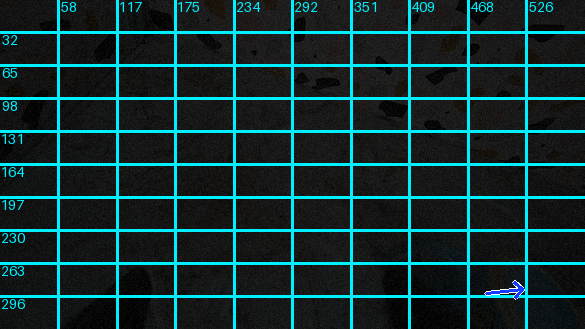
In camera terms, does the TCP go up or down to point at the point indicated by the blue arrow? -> down
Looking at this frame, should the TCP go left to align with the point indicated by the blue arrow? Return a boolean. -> false
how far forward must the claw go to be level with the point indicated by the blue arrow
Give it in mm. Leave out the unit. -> 62
